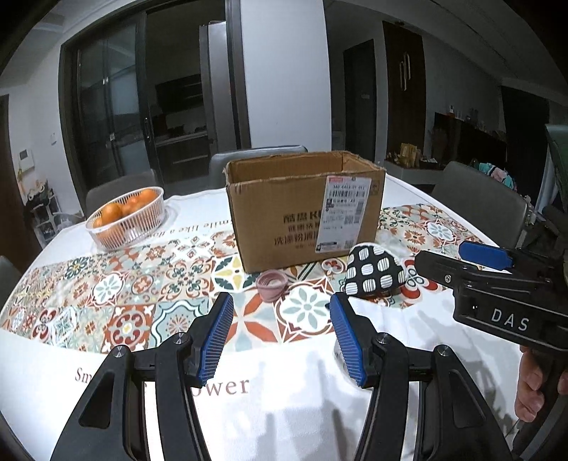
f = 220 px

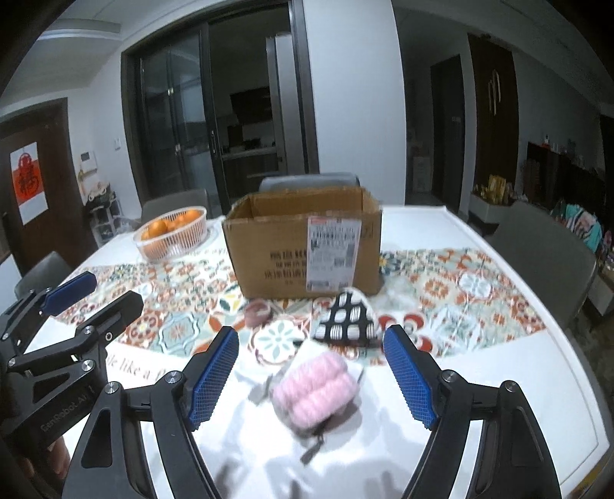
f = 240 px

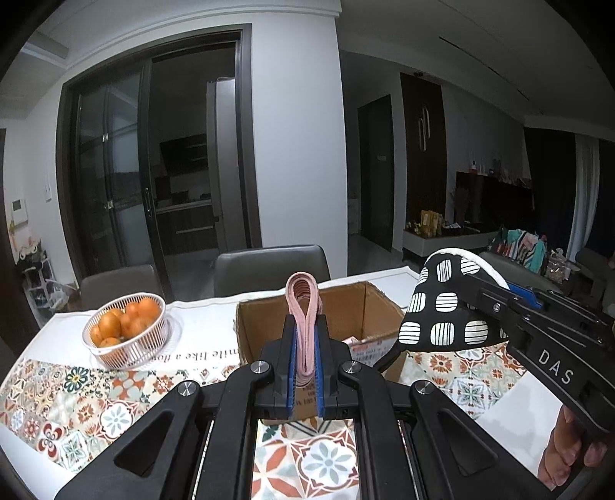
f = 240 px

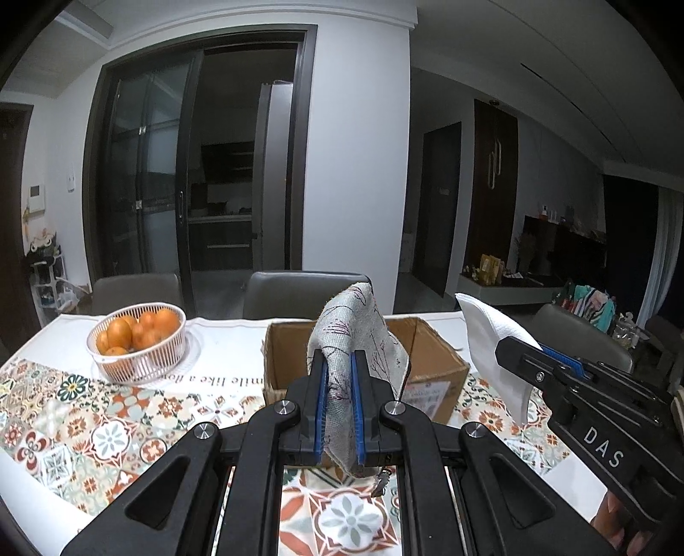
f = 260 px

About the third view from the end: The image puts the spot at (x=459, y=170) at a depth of two hundred thirty-two centimetres.
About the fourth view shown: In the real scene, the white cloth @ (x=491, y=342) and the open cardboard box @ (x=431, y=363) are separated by twenty-two centimetres, point to point.
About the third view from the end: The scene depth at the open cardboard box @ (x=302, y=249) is thirty-four centimetres.
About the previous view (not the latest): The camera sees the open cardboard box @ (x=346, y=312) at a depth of forty-two centimetres.
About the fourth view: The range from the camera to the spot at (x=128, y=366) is thirty-six centimetres.
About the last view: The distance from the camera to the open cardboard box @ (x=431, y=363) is thirty-six centimetres.
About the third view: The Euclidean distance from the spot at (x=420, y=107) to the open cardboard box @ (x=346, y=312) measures two hundred seventy-nine centimetres.
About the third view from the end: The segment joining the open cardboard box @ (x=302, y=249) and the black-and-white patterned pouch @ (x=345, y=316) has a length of eleven centimetres.
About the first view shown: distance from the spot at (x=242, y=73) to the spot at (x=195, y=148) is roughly two hundred fifteen centimetres
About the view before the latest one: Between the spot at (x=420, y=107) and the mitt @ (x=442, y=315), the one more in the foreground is the mitt @ (x=442, y=315).
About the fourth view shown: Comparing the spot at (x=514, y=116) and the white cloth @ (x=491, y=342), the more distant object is the spot at (x=514, y=116).
